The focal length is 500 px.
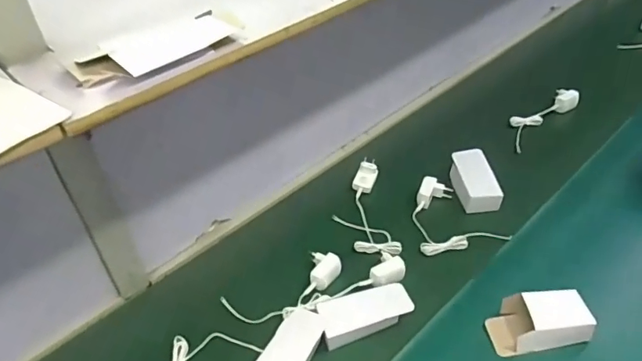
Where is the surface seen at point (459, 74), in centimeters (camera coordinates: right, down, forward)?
(38.9, -29.7, 139.4)

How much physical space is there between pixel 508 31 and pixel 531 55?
0.364ft

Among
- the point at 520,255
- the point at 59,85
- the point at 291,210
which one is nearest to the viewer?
the point at 59,85

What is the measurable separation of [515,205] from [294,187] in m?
0.445

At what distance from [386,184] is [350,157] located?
0.123 m

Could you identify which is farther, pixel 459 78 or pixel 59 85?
pixel 459 78

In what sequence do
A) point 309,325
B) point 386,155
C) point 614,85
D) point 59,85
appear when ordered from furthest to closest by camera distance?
point 614,85
point 386,155
point 309,325
point 59,85

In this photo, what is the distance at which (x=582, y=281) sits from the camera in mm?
865

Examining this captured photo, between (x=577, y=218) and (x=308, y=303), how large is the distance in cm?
54.9

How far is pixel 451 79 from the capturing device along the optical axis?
1.372 meters

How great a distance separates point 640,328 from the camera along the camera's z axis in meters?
0.751

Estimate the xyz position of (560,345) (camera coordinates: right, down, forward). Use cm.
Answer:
(35.7, 24.6, 74.1)

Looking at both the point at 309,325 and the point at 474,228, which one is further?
the point at 474,228

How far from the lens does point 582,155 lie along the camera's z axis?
1.155 metres

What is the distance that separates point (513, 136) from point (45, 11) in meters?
0.962

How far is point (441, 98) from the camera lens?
4.280 ft

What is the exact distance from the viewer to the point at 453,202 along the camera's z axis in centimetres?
100.4

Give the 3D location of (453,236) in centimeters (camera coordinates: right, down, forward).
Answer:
(24.7, 10.4, 92.9)

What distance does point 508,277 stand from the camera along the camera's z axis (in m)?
0.852

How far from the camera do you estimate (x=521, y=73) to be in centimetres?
132.9

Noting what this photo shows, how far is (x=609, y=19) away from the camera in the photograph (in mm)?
1687

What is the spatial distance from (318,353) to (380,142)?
56.1cm

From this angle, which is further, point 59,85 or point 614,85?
point 614,85
